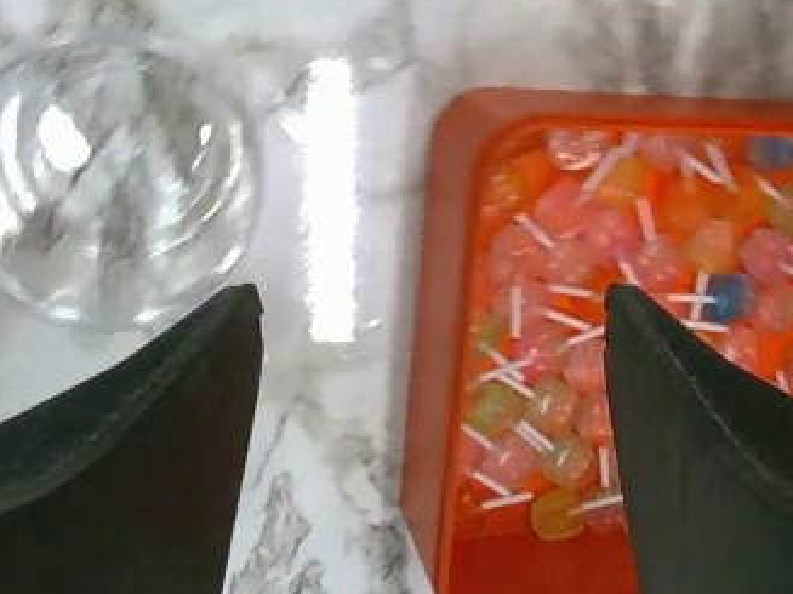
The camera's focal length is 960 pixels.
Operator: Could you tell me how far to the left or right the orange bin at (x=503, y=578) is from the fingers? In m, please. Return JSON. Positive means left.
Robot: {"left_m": -0.019}
